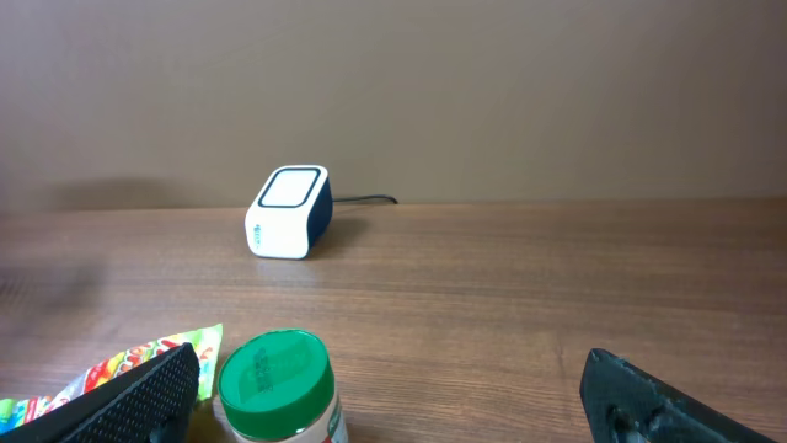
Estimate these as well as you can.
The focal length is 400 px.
How far ahead of the fingertips is the jar at (277,383), measured along the gripper's pointing direction? Report lengths in m. Just the number.
0.092
How far should you strafe to line up with the jar at (277,383)? Report lengths in m. Just the number. Positive means right.
-0.064
How far above or below the gripper's pointing line is the jar at (277,383) in the wrist camera image? Report lengths in m. Just the number. Use signs: + is down.
0.105
